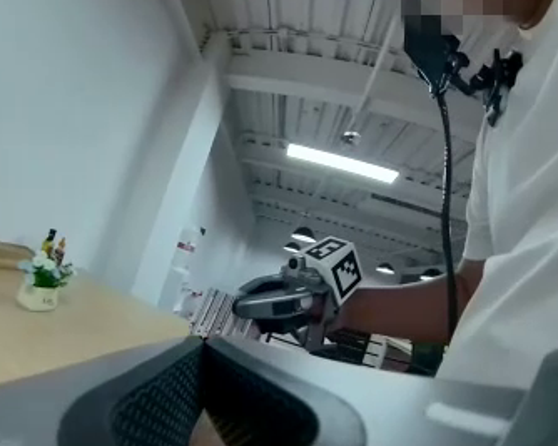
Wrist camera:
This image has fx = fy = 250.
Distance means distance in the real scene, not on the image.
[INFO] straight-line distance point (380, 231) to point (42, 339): 5.09 m.
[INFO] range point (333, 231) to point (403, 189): 1.60 m.
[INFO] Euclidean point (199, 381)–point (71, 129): 1.31 m.
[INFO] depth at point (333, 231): 5.06 m.
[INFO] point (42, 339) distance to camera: 0.40 m.
